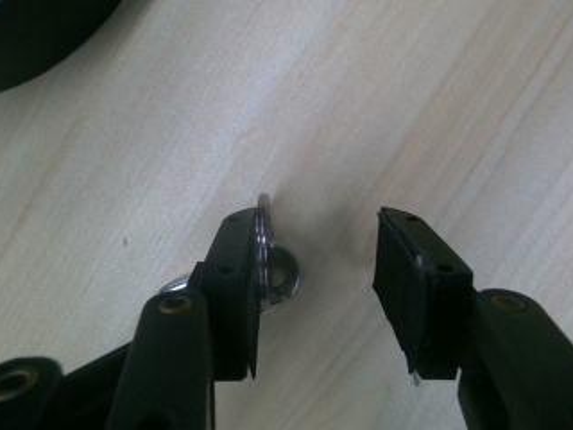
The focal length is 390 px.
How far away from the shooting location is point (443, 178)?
0.387 feet

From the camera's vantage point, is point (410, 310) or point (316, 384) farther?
point (316, 384)

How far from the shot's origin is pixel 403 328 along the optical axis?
0.082 metres

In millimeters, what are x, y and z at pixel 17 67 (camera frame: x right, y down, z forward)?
(-75, -41, 106)

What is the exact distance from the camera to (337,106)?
0.381 feet

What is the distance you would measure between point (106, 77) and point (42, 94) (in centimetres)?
2.0

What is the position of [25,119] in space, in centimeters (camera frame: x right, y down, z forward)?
(-7.9, -2.9, 11.6)

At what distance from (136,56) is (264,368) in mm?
103

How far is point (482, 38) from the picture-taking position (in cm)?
11.5

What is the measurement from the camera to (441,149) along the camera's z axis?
0.117 meters

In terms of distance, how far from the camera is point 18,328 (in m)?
0.120

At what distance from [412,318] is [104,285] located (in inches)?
3.61

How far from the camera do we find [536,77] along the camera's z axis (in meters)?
0.116

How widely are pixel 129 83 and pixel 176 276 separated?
0.197 ft

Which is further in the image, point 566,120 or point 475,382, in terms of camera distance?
point 566,120

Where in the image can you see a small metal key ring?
(269, 260)

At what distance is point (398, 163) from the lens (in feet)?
0.385
